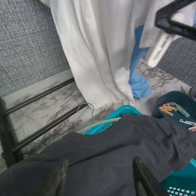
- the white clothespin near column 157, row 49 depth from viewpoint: 13.8 centimeters
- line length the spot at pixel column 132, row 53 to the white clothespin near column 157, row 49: 20.3 centimeters
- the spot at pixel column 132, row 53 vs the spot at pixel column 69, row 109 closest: The spot at pixel column 132, row 53
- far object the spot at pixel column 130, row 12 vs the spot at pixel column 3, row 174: The spot at pixel column 130, row 12
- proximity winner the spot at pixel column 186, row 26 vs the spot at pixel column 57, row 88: The spot at pixel column 186, row 26
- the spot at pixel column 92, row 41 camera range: 35.7 centimeters
